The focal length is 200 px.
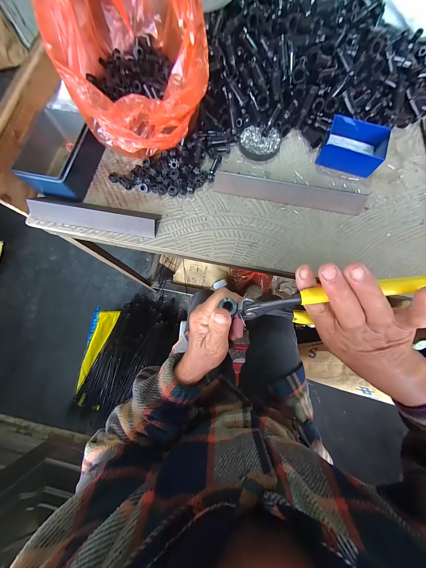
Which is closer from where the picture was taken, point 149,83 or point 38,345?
point 149,83

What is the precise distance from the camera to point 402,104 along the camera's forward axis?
1.394 ft

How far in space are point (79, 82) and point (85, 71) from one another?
13.7 cm

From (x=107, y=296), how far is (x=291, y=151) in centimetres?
118.3

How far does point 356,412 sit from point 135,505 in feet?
3.798

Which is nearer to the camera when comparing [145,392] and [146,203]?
[145,392]

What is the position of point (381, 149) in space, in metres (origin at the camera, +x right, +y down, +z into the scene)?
(0.332, -0.265, 0.395)

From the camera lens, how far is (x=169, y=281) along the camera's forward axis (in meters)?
1.135

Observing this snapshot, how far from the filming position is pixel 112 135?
307 mm

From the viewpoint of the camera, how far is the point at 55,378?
4.146 feet

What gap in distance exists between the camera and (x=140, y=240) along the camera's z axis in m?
0.377

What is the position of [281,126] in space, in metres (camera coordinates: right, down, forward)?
(0.142, -0.325, 0.413)

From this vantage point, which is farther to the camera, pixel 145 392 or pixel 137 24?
pixel 137 24

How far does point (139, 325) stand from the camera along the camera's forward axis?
104.9 cm

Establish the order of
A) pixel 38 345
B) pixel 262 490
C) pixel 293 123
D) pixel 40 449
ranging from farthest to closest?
pixel 38 345 > pixel 40 449 > pixel 293 123 > pixel 262 490

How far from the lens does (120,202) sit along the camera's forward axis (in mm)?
397

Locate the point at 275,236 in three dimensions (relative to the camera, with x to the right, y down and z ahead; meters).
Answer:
(0.119, -0.090, 0.377)

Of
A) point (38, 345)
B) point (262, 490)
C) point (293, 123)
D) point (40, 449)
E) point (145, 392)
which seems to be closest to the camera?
point (262, 490)

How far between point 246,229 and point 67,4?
0.429 metres

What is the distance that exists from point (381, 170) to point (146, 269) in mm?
1147

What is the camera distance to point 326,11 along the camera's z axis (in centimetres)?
40.3

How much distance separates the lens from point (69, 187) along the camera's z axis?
36.1cm

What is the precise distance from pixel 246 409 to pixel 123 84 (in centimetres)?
65.0
